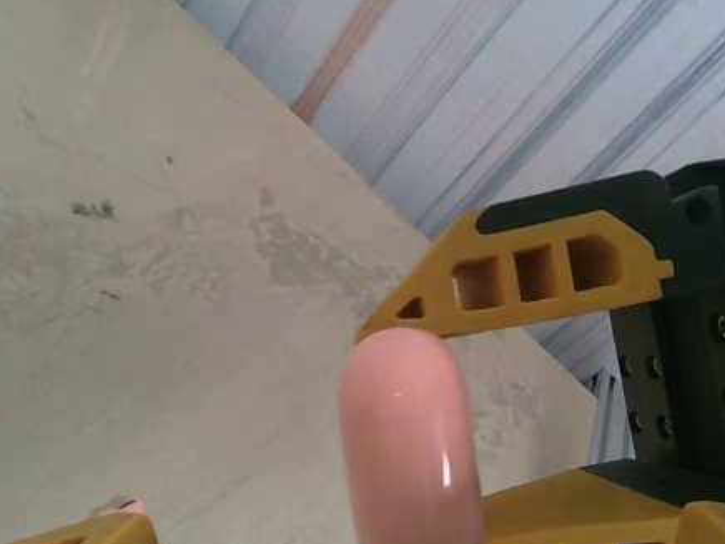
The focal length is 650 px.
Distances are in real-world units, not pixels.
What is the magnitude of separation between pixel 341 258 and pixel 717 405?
18.02 inches

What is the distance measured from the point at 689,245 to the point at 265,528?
0.30 metres

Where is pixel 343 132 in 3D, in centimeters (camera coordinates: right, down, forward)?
(-2.2, -16.6, 78.3)

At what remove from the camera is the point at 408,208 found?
0.78 meters

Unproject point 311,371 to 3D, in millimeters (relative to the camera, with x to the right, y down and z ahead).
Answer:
(-36, 72, 467)

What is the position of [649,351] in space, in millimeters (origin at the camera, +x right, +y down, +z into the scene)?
(76, 21, 166)

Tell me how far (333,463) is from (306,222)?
244 millimetres

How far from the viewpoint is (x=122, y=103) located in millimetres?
550

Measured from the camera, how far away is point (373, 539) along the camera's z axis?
0.10 meters

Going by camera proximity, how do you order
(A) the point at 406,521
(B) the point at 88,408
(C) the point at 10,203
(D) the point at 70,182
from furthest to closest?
(D) the point at 70,182 → (C) the point at 10,203 → (B) the point at 88,408 → (A) the point at 406,521

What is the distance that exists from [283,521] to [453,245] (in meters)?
0.29

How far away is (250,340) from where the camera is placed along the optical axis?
0.45 metres

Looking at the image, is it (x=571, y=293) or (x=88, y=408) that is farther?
(x=88, y=408)

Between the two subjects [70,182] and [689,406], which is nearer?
[689,406]

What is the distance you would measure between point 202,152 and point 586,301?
493 millimetres

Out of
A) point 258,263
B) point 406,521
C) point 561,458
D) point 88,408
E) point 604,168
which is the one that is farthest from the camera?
point 604,168

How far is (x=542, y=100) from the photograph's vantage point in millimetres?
683

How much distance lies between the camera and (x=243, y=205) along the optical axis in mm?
553

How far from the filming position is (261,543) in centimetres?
35.3

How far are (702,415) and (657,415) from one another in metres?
0.02

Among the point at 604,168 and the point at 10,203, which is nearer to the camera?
the point at 10,203

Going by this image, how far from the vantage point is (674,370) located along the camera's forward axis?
0.16 m

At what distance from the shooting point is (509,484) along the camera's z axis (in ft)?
1.68
